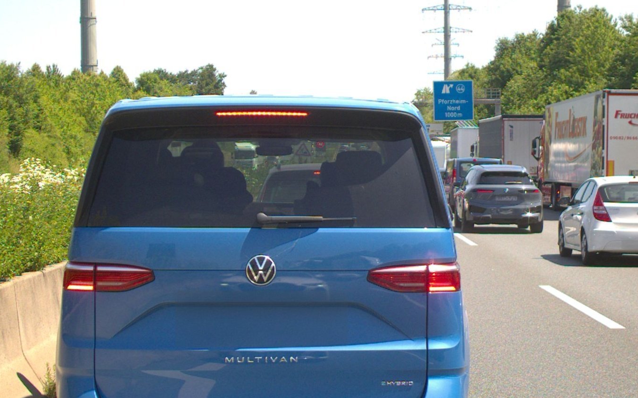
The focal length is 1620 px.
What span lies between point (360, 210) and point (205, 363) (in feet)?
3.12

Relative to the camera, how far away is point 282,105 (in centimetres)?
768

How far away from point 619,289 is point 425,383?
14913mm

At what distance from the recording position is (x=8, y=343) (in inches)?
385

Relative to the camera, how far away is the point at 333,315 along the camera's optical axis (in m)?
7.00

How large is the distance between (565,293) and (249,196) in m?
13.7

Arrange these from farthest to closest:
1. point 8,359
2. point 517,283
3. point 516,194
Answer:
point 516,194
point 517,283
point 8,359

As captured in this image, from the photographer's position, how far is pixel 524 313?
17.8 metres

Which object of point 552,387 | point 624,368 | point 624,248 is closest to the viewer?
point 552,387

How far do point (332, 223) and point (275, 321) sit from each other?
51 centimetres

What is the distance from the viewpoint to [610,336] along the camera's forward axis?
604 inches

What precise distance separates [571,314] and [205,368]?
11435 mm

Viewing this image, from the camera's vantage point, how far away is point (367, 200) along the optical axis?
7067 mm

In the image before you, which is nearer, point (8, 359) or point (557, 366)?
point (8, 359)

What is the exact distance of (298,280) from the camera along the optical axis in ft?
22.8

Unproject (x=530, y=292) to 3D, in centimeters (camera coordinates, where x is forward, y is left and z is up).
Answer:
(2069, -271, -120)

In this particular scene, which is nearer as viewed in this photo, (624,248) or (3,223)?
(3,223)

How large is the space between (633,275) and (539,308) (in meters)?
6.49

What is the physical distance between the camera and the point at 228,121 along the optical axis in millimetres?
6927

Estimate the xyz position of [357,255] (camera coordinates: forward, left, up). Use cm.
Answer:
(694, -17, -24)

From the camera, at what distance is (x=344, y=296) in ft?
22.7

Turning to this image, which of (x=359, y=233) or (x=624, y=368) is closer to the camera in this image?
(x=359, y=233)

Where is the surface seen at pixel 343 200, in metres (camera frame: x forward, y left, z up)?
(7.10, -0.11, -0.01)
